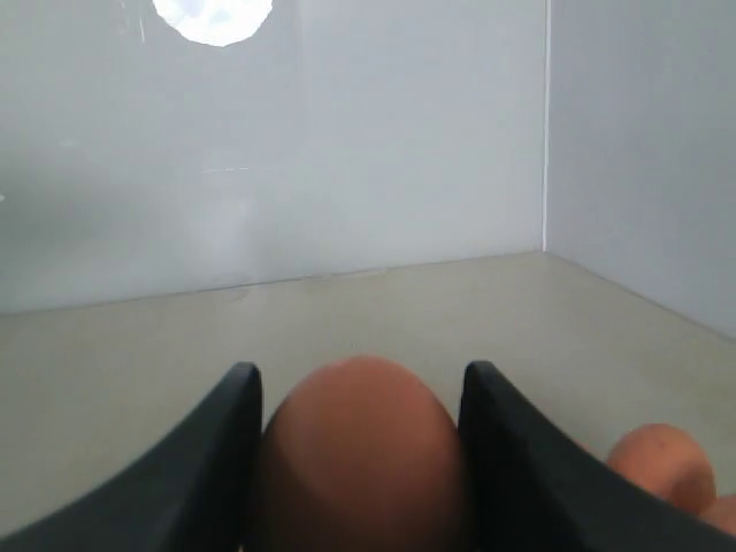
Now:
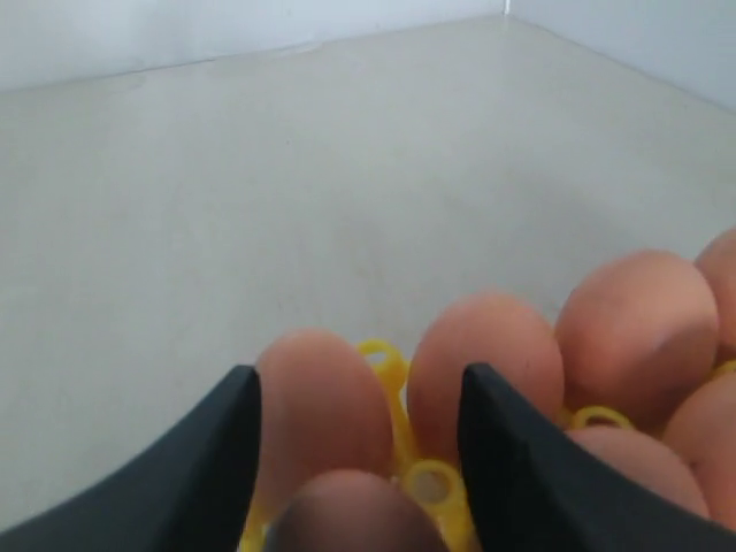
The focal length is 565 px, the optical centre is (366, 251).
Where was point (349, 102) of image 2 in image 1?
[406, 315]
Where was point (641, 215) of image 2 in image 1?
[640, 419]
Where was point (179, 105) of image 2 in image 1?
[273, 312]
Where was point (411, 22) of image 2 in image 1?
[463, 253]
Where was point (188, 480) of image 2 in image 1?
on the gripper
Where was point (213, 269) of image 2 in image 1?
hidden
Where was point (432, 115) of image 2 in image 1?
[473, 328]
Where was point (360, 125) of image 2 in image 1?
[413, 334]
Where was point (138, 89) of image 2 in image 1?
[242, 299]
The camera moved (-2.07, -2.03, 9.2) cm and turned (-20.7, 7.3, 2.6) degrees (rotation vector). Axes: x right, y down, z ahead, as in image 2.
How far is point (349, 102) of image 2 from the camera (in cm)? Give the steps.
In image 1: (406, 315)
Lens distortion: small
With the camera's turn undone = (406, 315) rotated by (20.7, -7.3, -2.6) degrees = (331, 107)
Shift in x = 331 - 349 = -18 px
Pixels from centre = 331 - 366 = -35 px
Depth = (focal length × move right - pixels from centre × move ahead) / shift = (565 × (-2.07) - (-35) × 9.2) / (-18) = (-1169.55 - (-322)) / (-18) = -847.55 / (-18) = 47.1 cm
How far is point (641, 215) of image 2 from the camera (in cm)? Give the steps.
In image 1: (640, 419)
Lens distortion: small
With the camera's turn undone = (640, 419) rotated by (20.7, -7.3, -2.6) degrees = (550, 197)
Shift in x = 550 - 641 = -91 px
Pixels from centre = 550 - 366 = 184 px
Depth = (focal length × move right - pixels from centre × move ahead) / shift = (565 × (-2.07) - 184 × 9.2) / (-91) = (-1169.55 - 1692.8) / (-91) = -2862.35 / (-91) = 31.5 cm
